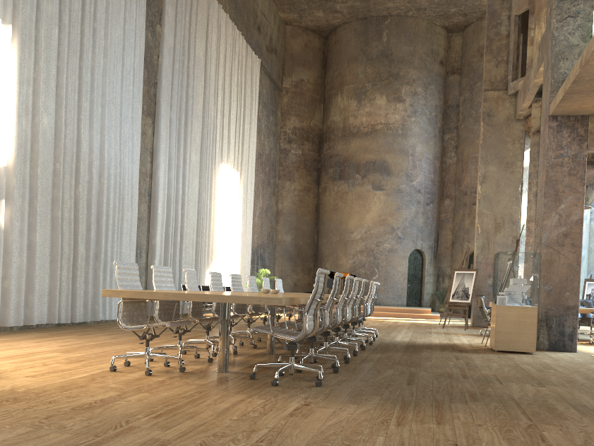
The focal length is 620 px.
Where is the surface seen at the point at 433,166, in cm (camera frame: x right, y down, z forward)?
(542, -221, 2543)

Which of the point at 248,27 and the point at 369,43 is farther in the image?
the point at 369,43

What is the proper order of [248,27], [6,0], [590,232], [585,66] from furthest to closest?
[590,232] > [248,27] > [6,0] > [585,66]

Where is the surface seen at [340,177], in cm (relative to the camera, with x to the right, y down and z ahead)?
(175, -178, 2538)

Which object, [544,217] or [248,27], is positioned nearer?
[544,217]

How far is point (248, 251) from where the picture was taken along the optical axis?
21.1m

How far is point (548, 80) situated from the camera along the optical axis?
35.6 feet

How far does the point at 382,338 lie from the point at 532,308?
9.06 ft

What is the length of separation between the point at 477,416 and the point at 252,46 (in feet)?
63.2

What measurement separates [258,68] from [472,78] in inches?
348

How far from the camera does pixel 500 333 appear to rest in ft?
31.2

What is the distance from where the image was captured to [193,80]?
16.2 m

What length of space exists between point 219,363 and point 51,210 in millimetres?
5667

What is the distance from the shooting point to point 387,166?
24.7 m

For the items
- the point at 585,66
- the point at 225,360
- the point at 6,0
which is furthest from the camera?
the point at 6,0

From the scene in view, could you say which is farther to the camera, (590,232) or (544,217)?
(590,232)

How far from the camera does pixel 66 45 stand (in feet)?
34.5

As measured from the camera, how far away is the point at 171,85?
15.0 m

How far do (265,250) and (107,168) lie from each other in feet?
40.6

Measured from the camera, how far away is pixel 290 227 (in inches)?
1014

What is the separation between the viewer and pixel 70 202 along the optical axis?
420 inches

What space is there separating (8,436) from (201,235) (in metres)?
13.7

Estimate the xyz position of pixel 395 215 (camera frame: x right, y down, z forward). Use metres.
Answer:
(3.80, -0.28, 24.49)
